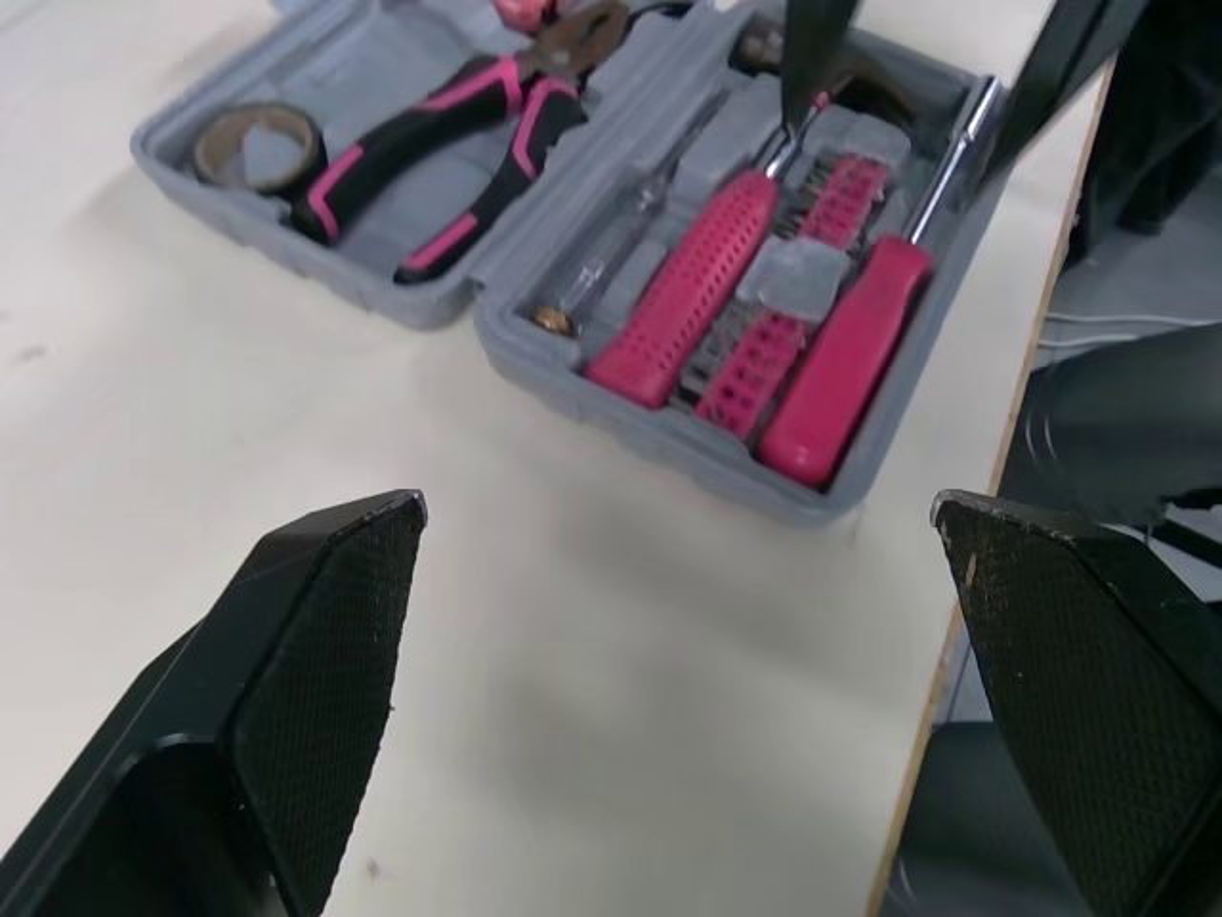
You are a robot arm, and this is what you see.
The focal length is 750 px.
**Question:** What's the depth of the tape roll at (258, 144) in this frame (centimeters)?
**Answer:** It's roughly 24.9 centimeters from the lens.

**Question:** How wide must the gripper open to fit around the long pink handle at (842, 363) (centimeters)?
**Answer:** Close to 2.1 centimeters.

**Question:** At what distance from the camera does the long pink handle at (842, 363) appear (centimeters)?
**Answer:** Roughly 21.3 centimeters.

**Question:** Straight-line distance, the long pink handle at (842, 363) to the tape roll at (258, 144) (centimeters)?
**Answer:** I'd say 20.3 centimeters.

